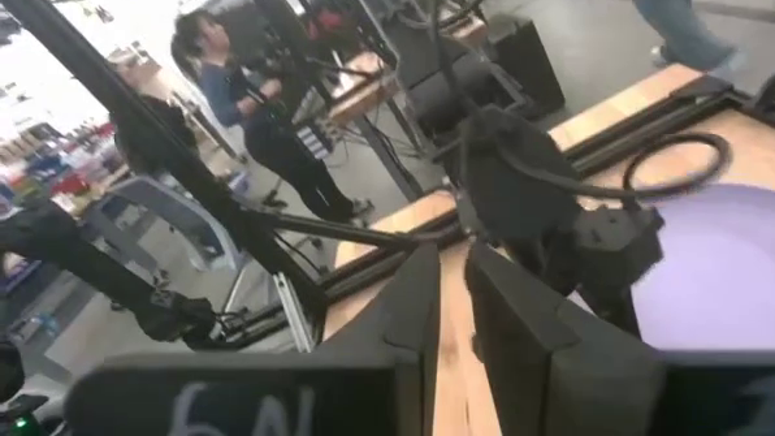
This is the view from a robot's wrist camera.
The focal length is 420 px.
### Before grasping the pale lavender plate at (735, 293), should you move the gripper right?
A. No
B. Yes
B

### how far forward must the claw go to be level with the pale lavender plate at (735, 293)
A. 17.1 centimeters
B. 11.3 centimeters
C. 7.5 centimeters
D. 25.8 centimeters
D

